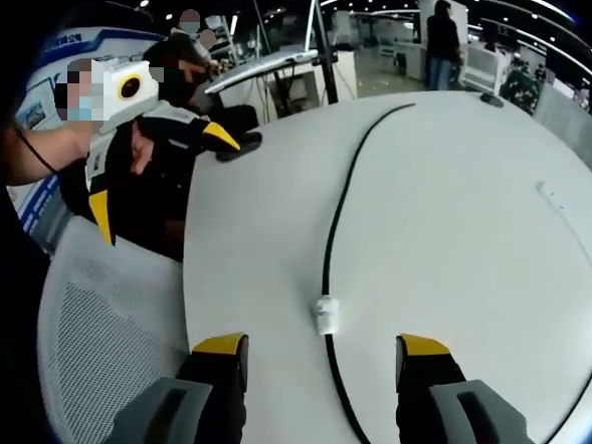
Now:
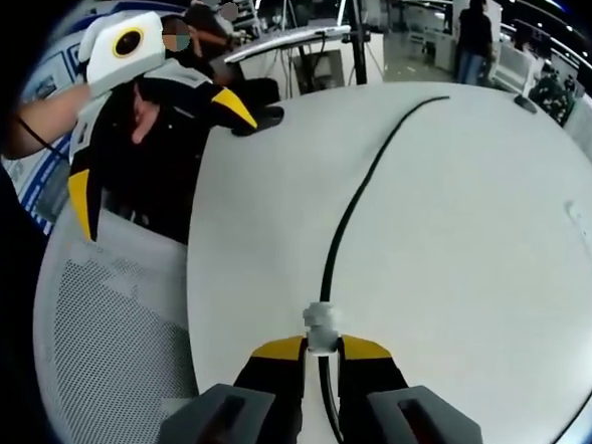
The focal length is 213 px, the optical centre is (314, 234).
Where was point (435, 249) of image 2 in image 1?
[411, 238]
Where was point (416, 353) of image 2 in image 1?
[406, 331]
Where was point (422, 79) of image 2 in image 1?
[391, 91]
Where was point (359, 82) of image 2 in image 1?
[330, 102]
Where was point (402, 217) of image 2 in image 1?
[377, 214]
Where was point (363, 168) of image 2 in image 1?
[338, 177]
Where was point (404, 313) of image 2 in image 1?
[389, 297]
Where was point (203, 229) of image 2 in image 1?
[197, 244]
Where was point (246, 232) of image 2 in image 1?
[237, 243]
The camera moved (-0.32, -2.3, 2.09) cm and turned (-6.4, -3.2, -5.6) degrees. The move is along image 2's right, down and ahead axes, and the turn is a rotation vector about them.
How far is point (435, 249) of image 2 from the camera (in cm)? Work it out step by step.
In image 1: (411, 238)
Lens distortion: too large to triangulate
Depth ~ 17.9 cm
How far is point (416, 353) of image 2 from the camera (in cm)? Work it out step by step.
In image 1: (406, 331)
Lens distortion: too large to triangulate
Depth ~ 13.6 cm
